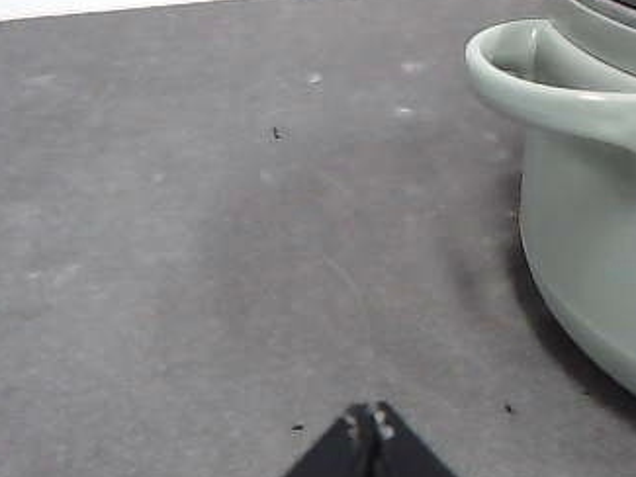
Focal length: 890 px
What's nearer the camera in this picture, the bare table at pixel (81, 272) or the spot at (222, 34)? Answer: The nearer one is the bare table at pixel (81, 272).
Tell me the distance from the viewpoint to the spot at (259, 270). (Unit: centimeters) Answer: 38.9 cm or so.
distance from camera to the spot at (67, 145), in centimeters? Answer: The spot at (67, 145) sits about 52.1 cm away.
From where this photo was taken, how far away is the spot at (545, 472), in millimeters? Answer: Looks like 274 mm.
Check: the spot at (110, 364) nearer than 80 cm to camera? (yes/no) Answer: Yes
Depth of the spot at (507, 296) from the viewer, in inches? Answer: About 14.0 in from the camera.
